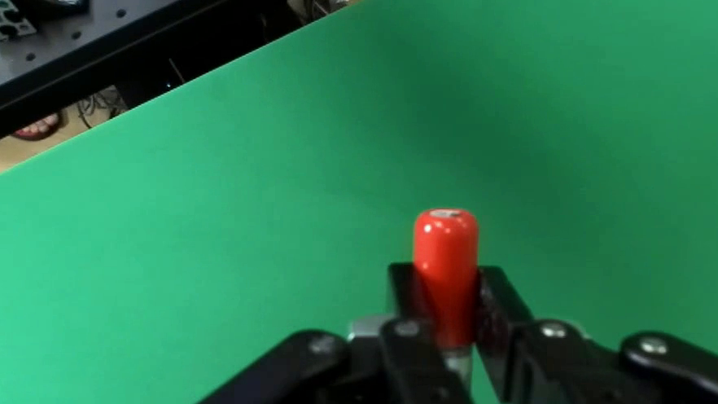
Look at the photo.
pixel (635, 197) distance from lens:
0.289 metres.
extra camera distance pixel (95, 2) compared to pixel (353, 182):
0.064 metres.
pixel (597, 311) camera depth:
0.271 metres.
pixel (63, 34) vs pixel (241, 268) closest:
Pixel (241, 268).
